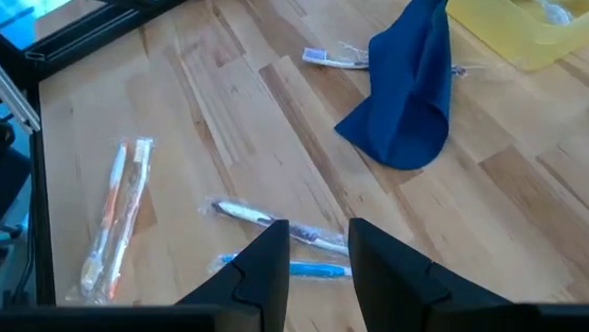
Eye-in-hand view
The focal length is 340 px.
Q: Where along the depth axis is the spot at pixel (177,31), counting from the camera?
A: 53.0 cm.
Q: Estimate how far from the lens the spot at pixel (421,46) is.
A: 35.8 cm.
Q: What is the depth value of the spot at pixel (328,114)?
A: 39.1 cm.
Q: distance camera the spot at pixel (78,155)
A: 45.6 cm.
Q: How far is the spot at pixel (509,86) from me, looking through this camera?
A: 35.3 cm.
